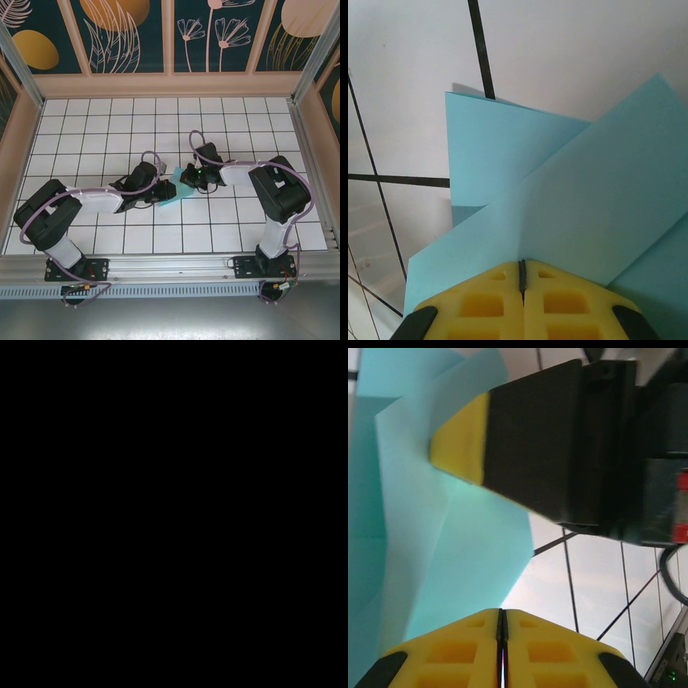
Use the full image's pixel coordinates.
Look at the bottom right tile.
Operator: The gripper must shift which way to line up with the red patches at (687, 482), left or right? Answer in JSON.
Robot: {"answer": "right"}
